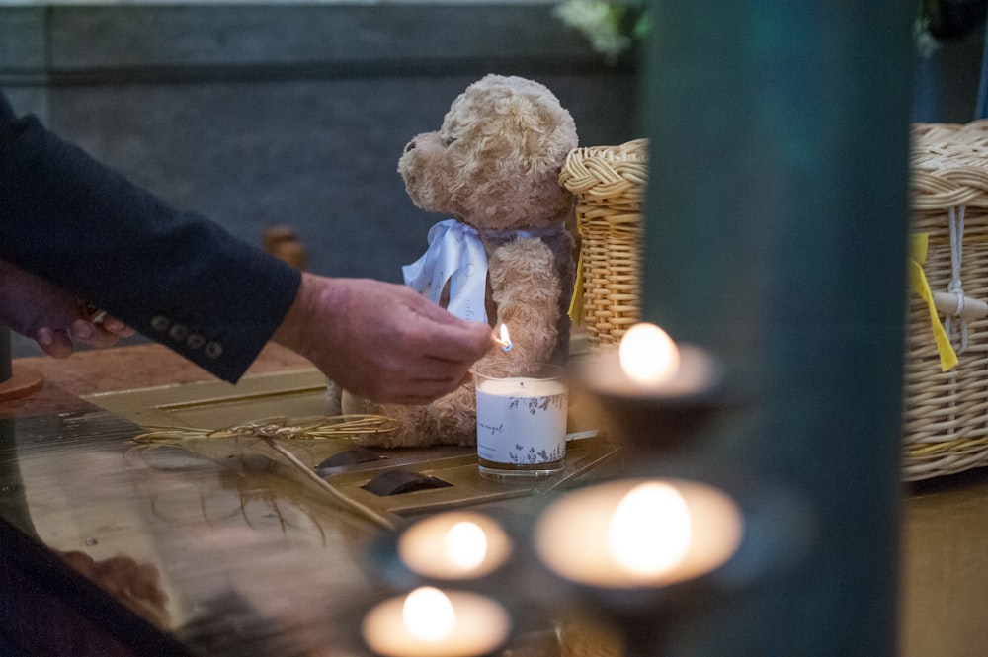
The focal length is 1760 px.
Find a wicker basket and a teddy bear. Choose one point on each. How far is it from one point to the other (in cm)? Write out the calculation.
Wicker basket: at (609, 234), depth ~ 145.3 cm
Teddy bear: at (489, 241), depth ~ 154.7 cm
Difference across the image ~ 9.9 cm
Depth difference = 154.7 - 145.3 = 9.4 cm
Total distance = sqrt(difference across the image**2 + depth difference**2) = sqrt(9.9**2 + 9.4**2) = 13.7 cm
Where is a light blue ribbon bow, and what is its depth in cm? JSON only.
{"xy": [453, 268], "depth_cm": 153.5}
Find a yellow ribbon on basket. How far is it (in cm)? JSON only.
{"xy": [927, 296], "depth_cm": 135.2}
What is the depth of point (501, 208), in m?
1.525
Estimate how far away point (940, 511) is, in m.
1.343
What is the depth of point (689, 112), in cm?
80.9
